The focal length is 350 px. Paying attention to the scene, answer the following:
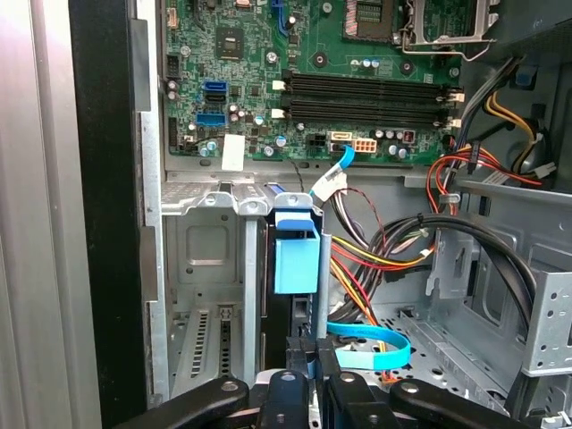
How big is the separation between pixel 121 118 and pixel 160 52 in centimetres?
17.0

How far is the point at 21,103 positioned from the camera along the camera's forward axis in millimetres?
273

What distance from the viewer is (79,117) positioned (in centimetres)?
12.4

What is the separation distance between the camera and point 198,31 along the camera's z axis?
0.266 metres

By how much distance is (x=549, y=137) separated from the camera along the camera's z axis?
335mm

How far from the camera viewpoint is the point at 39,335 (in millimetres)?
312

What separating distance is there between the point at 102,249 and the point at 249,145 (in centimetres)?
17.5

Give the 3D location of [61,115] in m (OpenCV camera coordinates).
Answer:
(-0.180, -0.083, 0.279)

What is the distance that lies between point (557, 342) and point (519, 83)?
0.800 feet

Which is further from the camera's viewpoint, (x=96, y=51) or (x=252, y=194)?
(x=252, y=194)

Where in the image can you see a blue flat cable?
(391,359)

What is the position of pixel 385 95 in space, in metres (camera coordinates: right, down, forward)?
(0.083, -0.103, 0.293)

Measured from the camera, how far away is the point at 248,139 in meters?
0.286

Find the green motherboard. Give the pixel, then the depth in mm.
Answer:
(304, 54), 281 mm

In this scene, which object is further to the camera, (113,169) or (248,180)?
(248,180)

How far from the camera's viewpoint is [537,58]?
0.298m

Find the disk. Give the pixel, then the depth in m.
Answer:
[295,255], 0.164 m

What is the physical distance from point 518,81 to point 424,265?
192mm

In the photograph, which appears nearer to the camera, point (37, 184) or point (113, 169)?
point (113, 169)

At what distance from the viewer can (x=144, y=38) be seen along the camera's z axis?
128 millimetres
